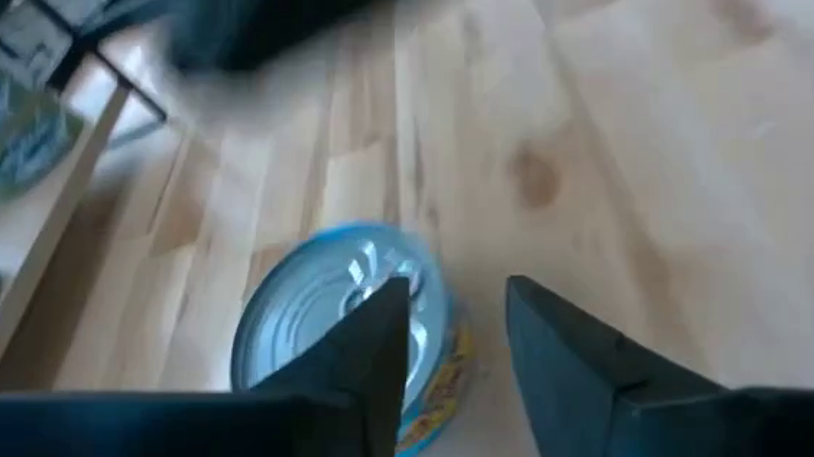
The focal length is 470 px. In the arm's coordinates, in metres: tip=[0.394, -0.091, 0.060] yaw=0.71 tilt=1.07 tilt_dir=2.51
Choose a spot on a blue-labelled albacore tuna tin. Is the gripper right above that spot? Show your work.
Blue-labelled albacore tuna tin: at (339, 266)
Where the gripper would land: (528, 389)
Offset right in the picture ≈ -0.055 m
Offset up in the picture ≈ 0.038 m
Picture right, in the arm's axes = (cos(yaw), sin(yaw)) = (cos(0.71), sin(0.71)) = (0.758, 0.652)
Picture up, in the arm's axes = (-sin(yaw), cos(yaw)) = (-0.652, 0.758)
Move = offset right × picture right + offset up × picture up = -0.055 × (0.758, 0.652) + 0.038 × (-0.652, 0.758) = (-0.066, -0.007) m
New position = tip + move = (0.394, -0.091) + (-0.066, -0.007) = (0.328, -0.098) m
Distance to move = √((-0.066)² + (-0.007)²) = 0.066 m
Lined up (within 0.02 m)? 0.066 ≥ 0.02, so no
